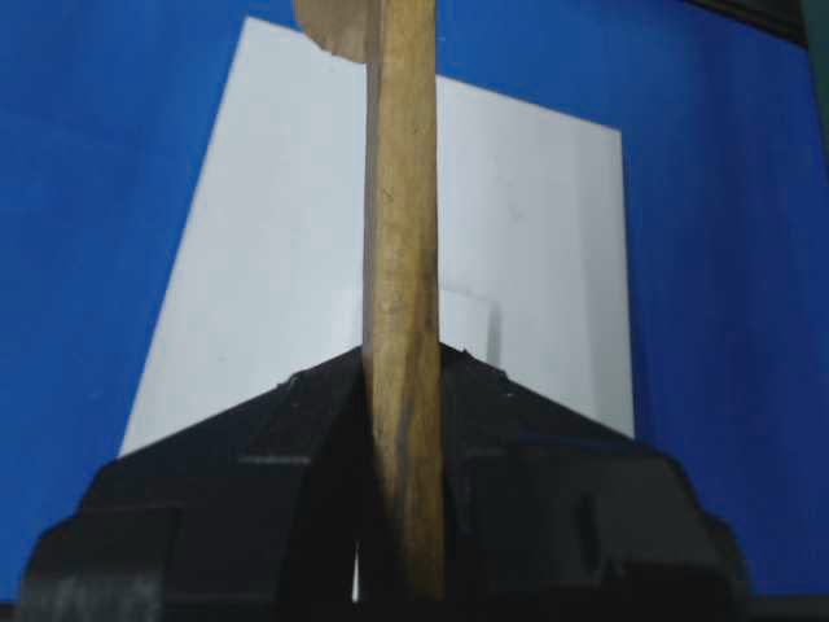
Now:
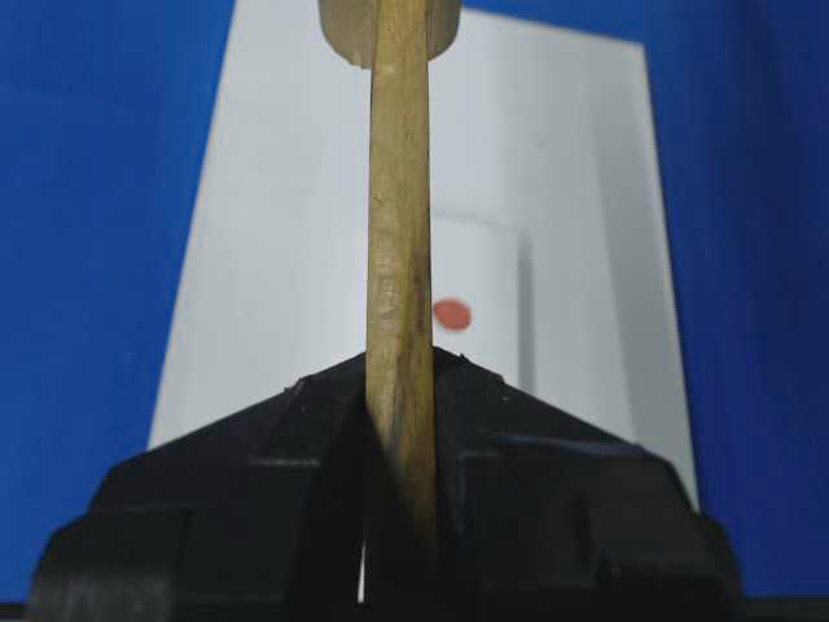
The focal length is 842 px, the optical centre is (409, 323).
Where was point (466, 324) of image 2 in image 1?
hidden
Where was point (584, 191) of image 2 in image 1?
[556, 266]
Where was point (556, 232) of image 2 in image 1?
[527, 305]
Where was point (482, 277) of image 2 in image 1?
hidden
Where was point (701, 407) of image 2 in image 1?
hidden
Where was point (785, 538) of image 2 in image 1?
hidden
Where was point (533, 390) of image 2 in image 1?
hidden
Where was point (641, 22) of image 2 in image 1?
[619, 108]
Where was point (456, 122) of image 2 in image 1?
hidden
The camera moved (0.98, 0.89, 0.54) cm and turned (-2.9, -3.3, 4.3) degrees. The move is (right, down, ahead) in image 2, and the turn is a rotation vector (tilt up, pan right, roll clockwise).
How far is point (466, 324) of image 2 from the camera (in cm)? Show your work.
Same point in image 1: hidden, so can't triangulate
Estimated depth ≈ 36.0 cm
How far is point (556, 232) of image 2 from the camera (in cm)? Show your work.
Same point in image 1: (527, 305)
Lens distortion: small
With the camera's turn undone = (527, 305) rotated by (2.9, 3.3, -4.3) degrees = (574, 251)
Shift in y = 251 - 232 = 19 px
Pixels from centre = 251 - 323 = -72 px
Depth = (focal length · move down - pixels from centre · move ahead) / shift = (842 · 0.89 - (-72) · 0.54) / 19 = (749.38 - (-38.88)) / 19 = 788.26 / 19 = 41.5 cm
